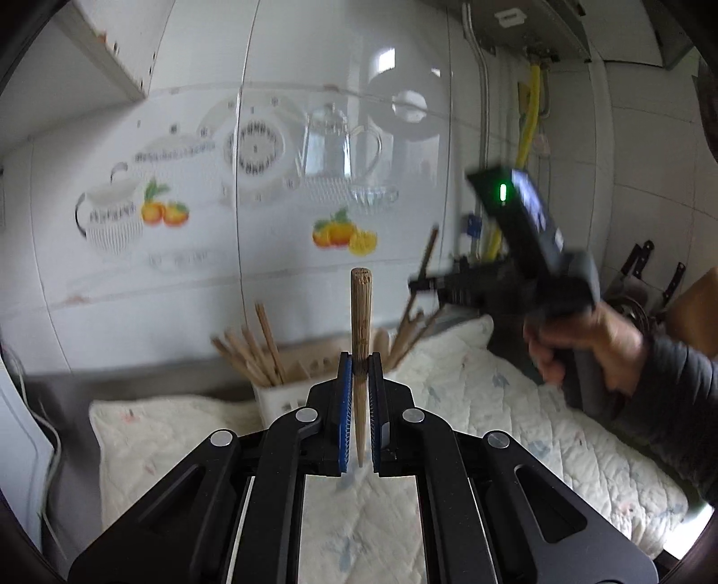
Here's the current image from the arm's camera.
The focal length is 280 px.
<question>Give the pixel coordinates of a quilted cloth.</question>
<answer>(516, 418)</answer>
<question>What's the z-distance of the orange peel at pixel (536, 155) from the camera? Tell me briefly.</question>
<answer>I can't answer that: there isn't an orange peel in the photo.</answer>
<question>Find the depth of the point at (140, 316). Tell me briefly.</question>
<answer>Seen from the camera, the point at (140, 316) lies at a depth of 280 mm.</answer>
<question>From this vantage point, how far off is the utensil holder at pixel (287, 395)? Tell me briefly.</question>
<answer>From the lens, the utensil holder at pixel (287, 395) is about 274 mm away.</answer>
